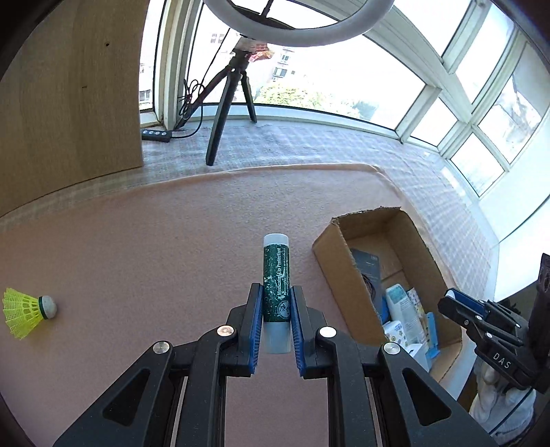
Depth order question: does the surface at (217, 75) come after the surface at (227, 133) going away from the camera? No
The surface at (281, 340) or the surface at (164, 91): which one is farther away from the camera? The surface at (164, 91)
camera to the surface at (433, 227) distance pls 45.3 centimetres
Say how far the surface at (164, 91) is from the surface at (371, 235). 45.4 centimetres
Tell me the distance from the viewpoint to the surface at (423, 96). 57.2 centimetres
